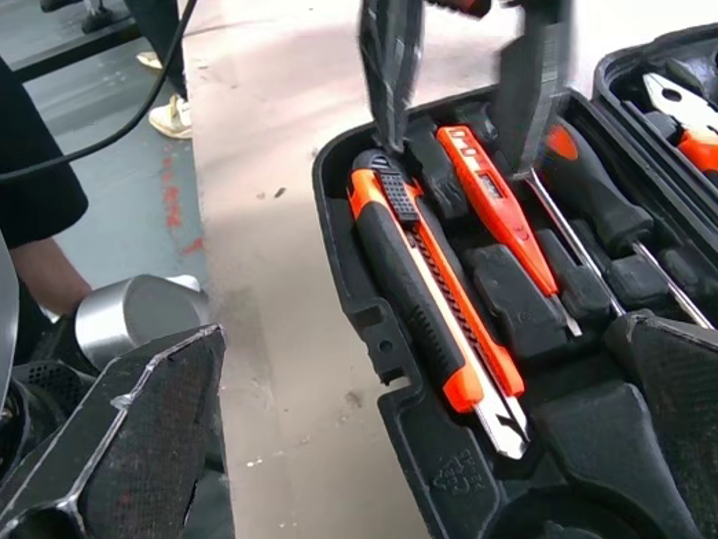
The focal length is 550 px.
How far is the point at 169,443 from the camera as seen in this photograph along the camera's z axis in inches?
3.01

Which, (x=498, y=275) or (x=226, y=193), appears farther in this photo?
(x=226, y=193)

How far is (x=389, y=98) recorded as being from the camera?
7.14 inches

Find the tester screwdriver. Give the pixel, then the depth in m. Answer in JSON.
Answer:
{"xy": [498, 204], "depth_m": 0.233}

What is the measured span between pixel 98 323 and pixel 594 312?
312mm

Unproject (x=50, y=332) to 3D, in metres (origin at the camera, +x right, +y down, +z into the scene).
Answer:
(-0.213, 0.043, 0.376)

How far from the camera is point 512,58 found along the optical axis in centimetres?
19.6

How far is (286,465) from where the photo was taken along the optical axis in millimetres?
203

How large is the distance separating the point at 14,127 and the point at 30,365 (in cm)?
56.5

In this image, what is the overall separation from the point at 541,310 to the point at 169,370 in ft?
0.51

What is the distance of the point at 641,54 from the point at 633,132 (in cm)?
5.7

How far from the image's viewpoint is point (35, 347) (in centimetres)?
36.4

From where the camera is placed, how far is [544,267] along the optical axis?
0.21 metres

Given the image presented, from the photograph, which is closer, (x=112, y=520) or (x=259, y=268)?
(x=112, y=520)

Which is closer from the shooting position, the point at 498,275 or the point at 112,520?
the point at 112,520

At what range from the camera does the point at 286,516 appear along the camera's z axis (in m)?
0.19

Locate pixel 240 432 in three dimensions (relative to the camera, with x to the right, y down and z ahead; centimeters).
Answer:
(-4.7, 6.5, 21.4)

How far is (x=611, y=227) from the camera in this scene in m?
0.22
